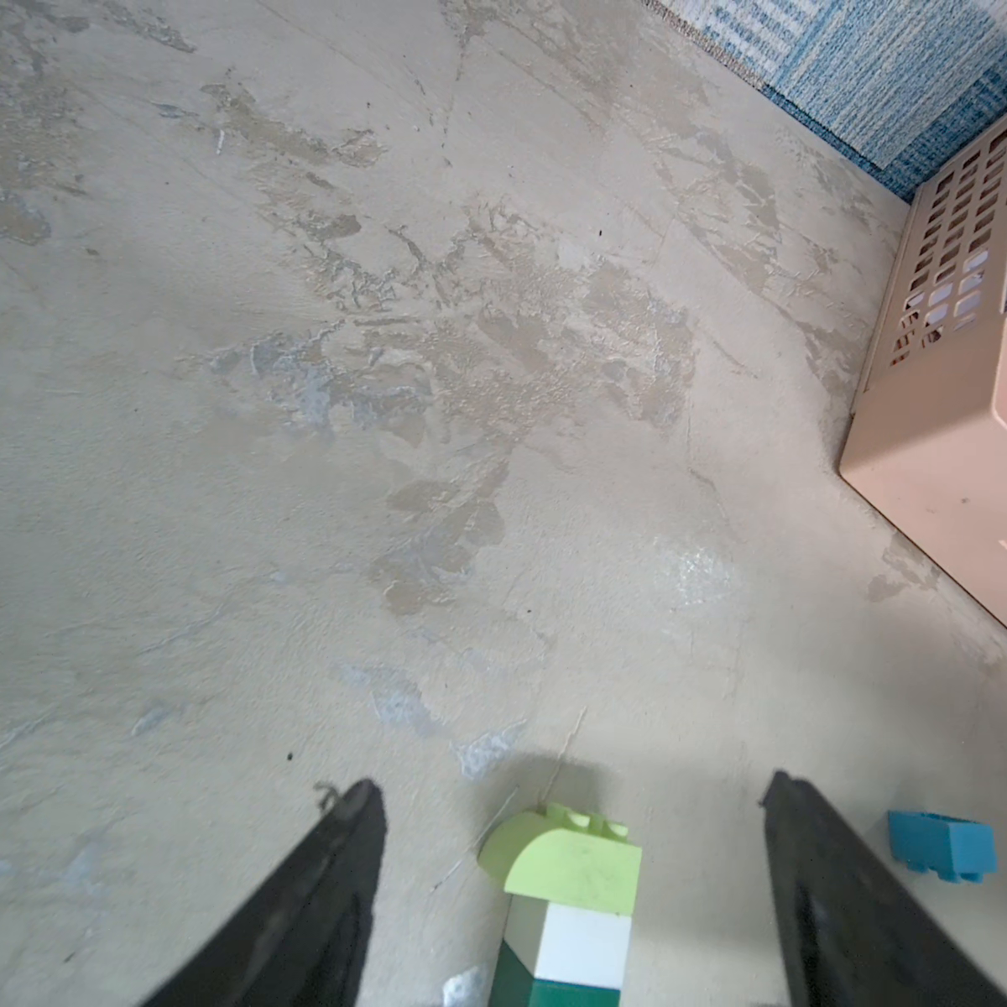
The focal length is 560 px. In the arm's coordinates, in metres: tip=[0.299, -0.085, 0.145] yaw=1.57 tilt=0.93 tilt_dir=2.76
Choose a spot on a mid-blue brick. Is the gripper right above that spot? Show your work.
Mid-blue brick: at (941, 844)
Going straight down, the gripper lands at: (433, 765)
Error right in the image ≈ 0.226 m
Error up in the image ≈ -0.037 m
Image right, in the arm's axes = (cos(yaw), sin(yaw)) = (cos(1.57), sin(1.57)) = (0.001, 1.000)
Image up, in the arm's axes = (-sin(yaw), cos(yaw)) = (-1.000, 0.001)
Move = error right × image right + error up × image up = 0.226 × (0.001, 1.000) + (-0.037) × (-1.000, 0.001) = (0.037, 0.226) m
New position = tip + move = (0.299, -0.085) + (0.037, 0.226) = (0.336, 0.141) m
Length of the move = √(0.037² + 0.226²) = 0.229 m
Lined up (within 0.02 m)? 0.229 ≥ 0.02, so no
